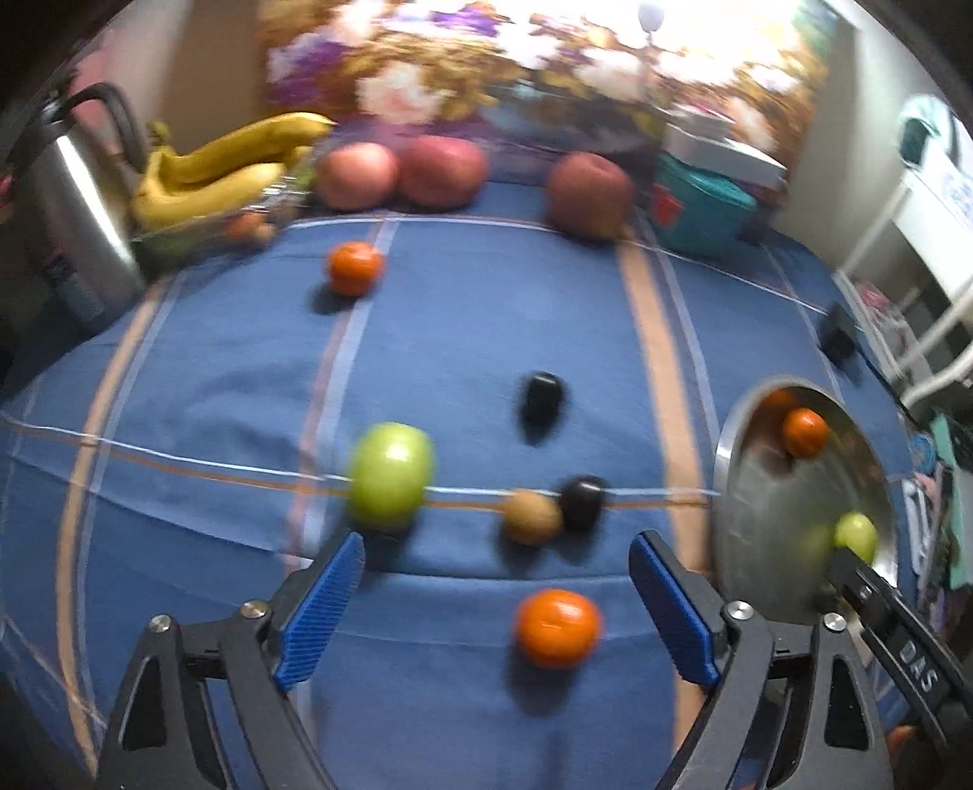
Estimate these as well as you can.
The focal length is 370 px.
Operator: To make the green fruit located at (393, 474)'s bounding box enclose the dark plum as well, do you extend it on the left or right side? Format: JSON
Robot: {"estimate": "right"}
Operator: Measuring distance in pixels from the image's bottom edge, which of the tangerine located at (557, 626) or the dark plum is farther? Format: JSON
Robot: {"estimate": "the dark plum"}
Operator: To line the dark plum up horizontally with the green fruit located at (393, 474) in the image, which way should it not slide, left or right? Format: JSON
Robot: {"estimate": "right"}
